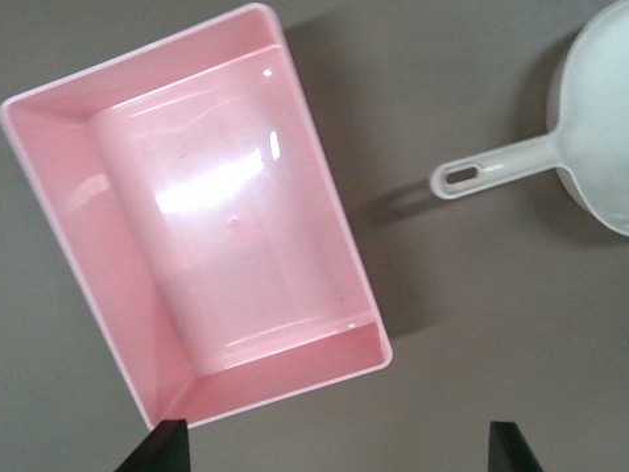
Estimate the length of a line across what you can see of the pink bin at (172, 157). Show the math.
Real size ≈ 32.2 cm
Edge pixels: (131, 52), (269, 401)
Size in pixels = √((269 − 131)² + (401 − 52)²) = 375 px
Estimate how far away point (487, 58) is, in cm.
50.3
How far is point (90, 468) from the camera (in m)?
0.593
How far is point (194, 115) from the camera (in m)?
0.514
